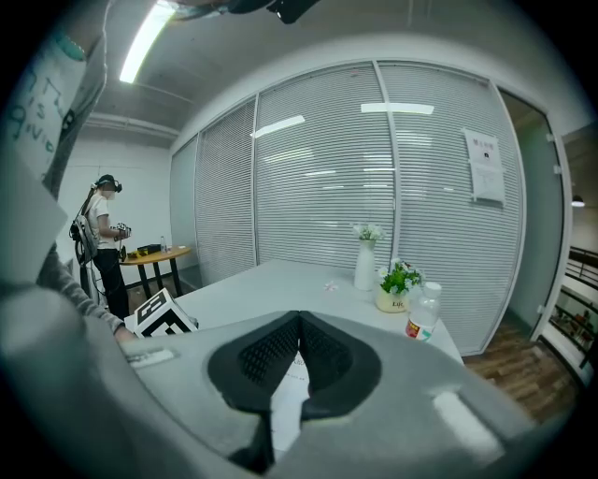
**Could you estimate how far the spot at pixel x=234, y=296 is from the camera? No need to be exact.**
566 mm

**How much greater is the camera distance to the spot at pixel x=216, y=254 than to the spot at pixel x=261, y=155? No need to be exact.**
413 mm

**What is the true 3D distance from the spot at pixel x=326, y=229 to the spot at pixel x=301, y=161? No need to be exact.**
553 mm

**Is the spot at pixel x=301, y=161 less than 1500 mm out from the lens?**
yes

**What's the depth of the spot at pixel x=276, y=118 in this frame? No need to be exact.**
1018 mm

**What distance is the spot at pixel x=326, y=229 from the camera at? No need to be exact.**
987 mm

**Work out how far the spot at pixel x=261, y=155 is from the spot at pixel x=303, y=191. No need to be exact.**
546 mm

